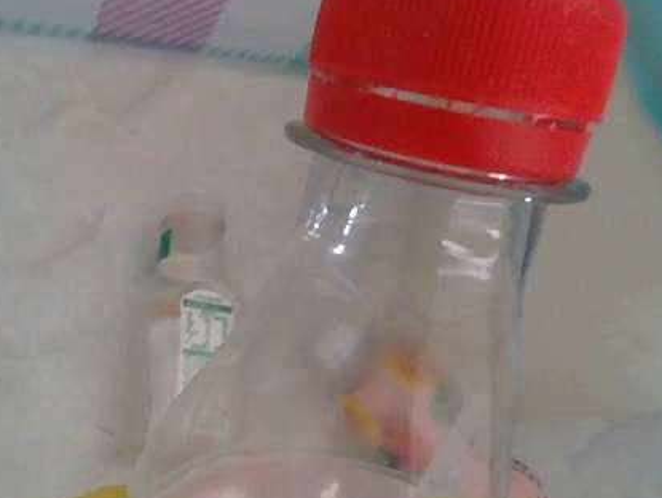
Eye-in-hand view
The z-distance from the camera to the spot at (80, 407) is 338 mm.
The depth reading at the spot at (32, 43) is 413 mm.
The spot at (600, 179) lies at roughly 308 mm from the camera.
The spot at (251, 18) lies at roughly 492 mm from the camera.
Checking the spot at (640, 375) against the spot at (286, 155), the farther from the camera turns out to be the spot at (286, 155).
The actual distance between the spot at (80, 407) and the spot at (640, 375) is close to 307 mm.
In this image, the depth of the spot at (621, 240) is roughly 303 mm.
